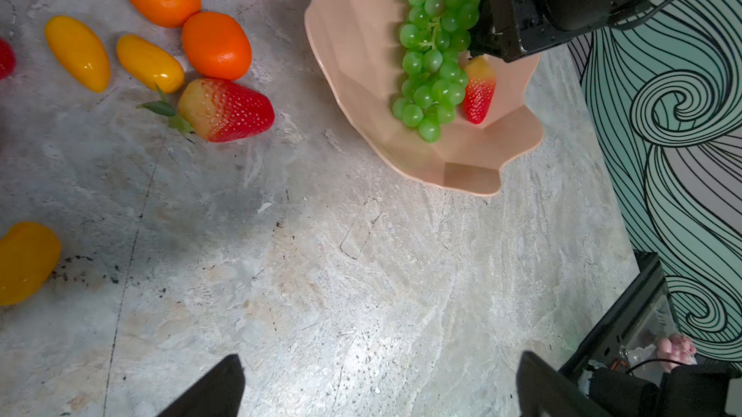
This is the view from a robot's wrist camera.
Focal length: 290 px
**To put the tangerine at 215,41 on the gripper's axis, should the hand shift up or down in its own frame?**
up

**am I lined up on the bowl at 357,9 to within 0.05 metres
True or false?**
False.

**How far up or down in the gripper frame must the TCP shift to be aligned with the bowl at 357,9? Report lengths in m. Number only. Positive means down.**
-0.116

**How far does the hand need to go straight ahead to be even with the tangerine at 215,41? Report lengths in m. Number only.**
0.154

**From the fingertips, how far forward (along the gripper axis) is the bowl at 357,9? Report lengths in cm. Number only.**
24.2

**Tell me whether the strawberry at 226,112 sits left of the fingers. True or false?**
True.

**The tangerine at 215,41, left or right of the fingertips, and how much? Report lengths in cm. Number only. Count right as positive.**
-11.1

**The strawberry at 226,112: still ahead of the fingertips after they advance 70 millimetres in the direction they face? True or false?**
True.

